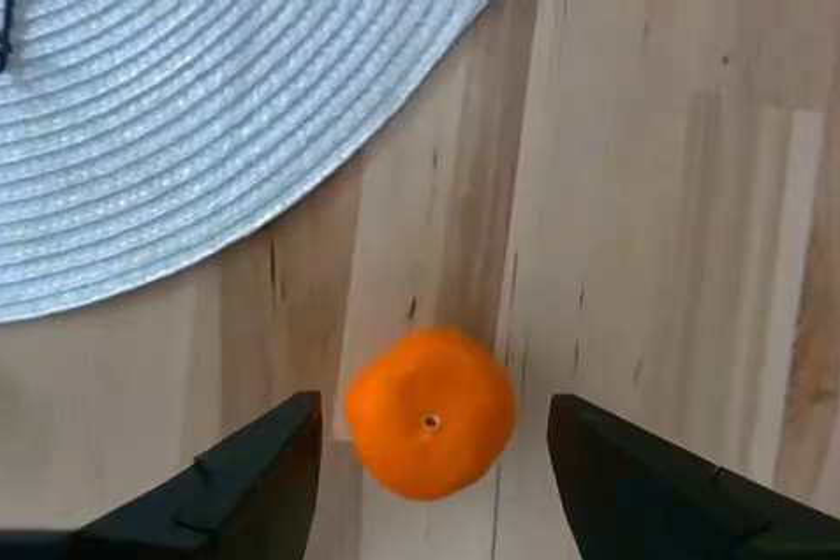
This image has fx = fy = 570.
Query: Planning a pinch grasp on the small round orange toy fruit: how wide is it (cm)? A rough figure will do. Number only.
Result: 4
Query: Give the depth of the small round orange toy fruit relative to the camera. [cm] A rough figure will do. Number only.
Result: 14
